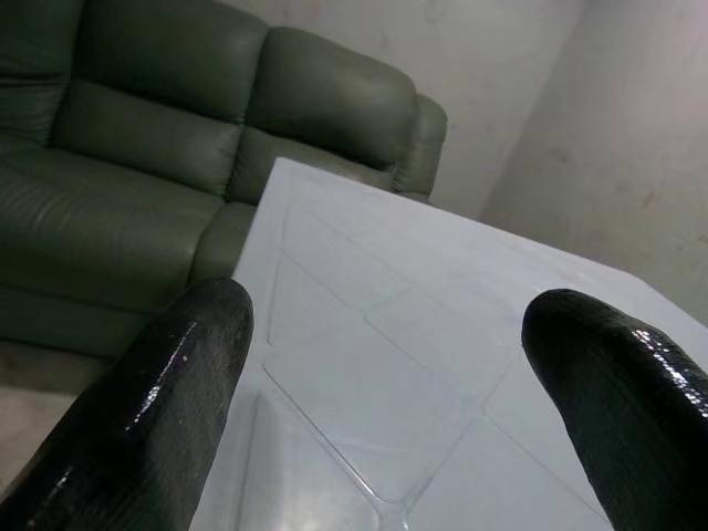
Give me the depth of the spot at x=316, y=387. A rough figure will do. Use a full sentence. The camera is separated from the spot at x=316, y=387 by 26 cm.
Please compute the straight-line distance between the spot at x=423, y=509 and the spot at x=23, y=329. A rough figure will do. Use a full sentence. The 3D distance between the spot at x=423, y=509 and the spot at x=23, y=329 comes to 104 cm.
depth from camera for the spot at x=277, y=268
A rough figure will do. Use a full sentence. The camera is separated from the spot at x=277, y=268 by 38 cm.
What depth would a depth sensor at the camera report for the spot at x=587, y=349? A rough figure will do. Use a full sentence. From the lens, the spot at x=587, y=349 is about 8 cm away.
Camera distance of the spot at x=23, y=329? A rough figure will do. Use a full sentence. The depth of the spot at x=23, y=329 is 94 cm.
